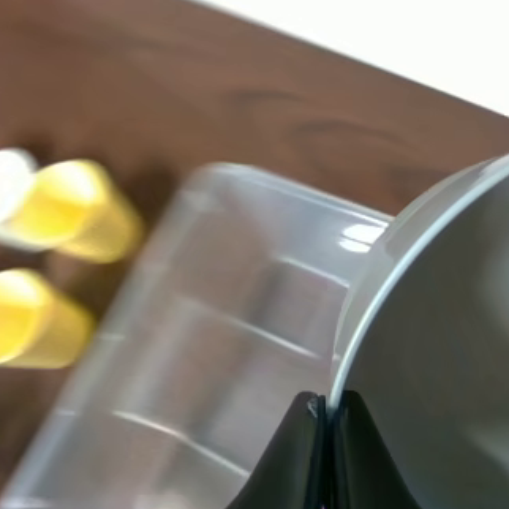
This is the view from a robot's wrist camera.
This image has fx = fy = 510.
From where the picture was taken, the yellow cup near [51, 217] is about 0.450 meters away.
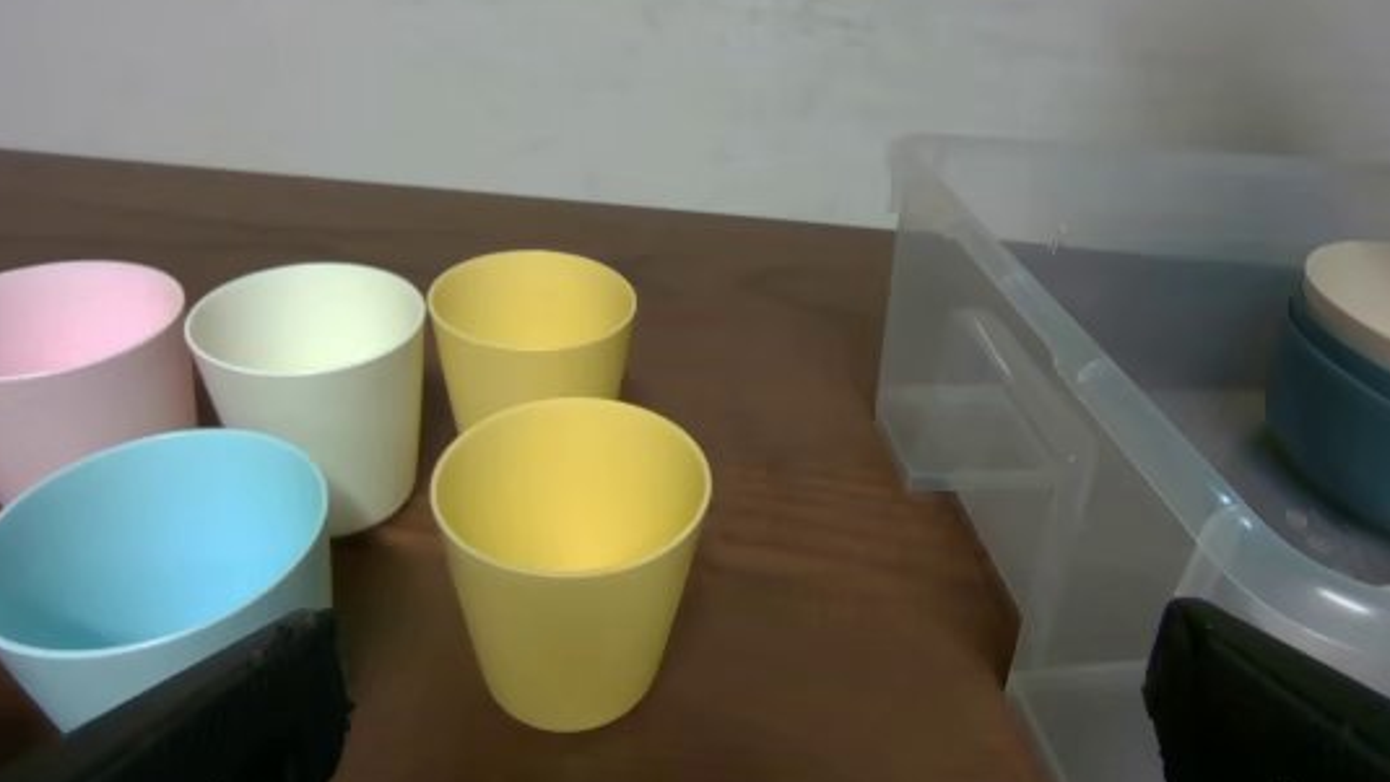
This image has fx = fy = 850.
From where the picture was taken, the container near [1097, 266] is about 0.408 meters away.
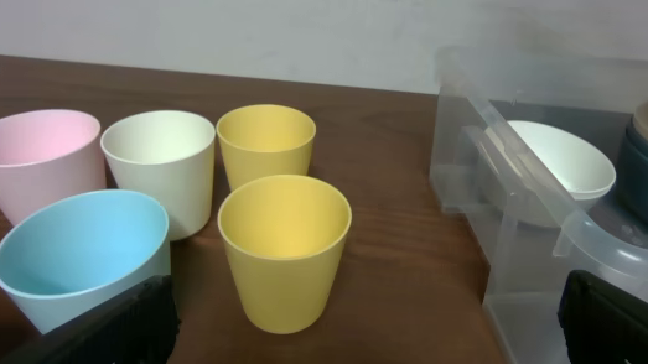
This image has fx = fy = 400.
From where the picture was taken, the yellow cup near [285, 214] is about 0.273 meters away.
